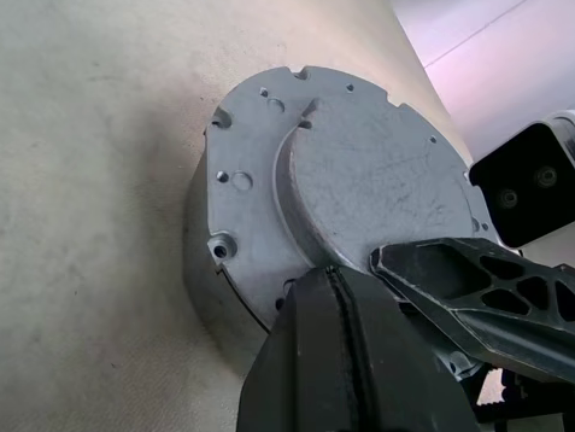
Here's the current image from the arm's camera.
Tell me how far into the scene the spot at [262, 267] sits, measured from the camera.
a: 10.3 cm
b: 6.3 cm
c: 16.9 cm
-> a
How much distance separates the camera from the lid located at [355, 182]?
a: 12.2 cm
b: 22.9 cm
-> a
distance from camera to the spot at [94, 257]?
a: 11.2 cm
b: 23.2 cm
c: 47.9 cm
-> a
